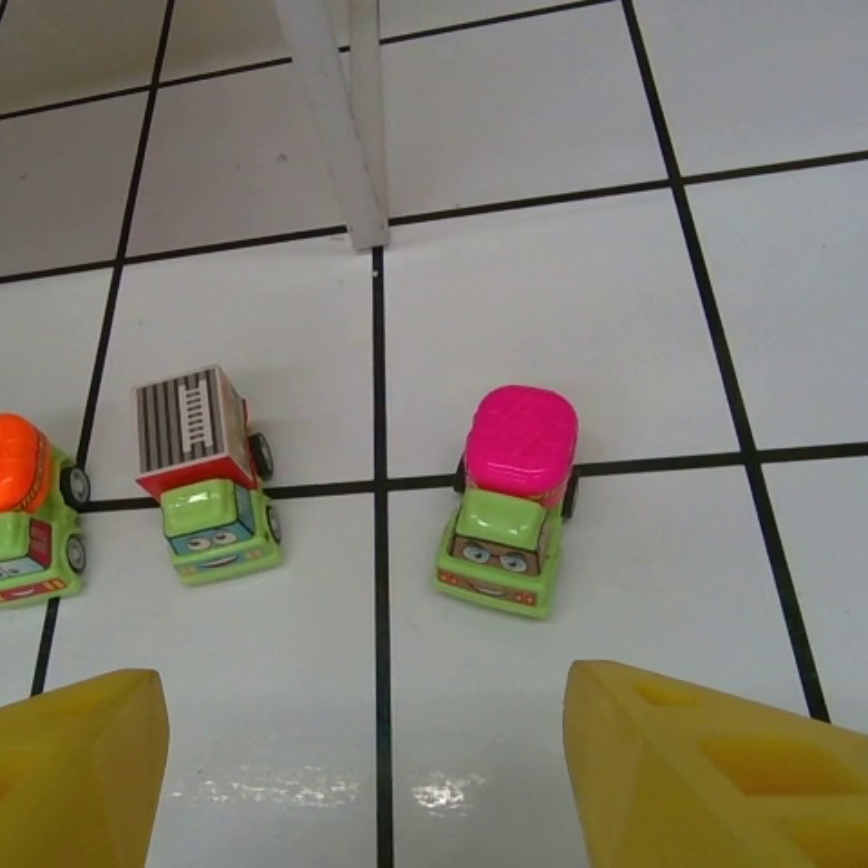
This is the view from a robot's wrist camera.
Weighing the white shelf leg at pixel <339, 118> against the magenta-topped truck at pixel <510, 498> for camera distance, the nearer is the magenta-topped truck.
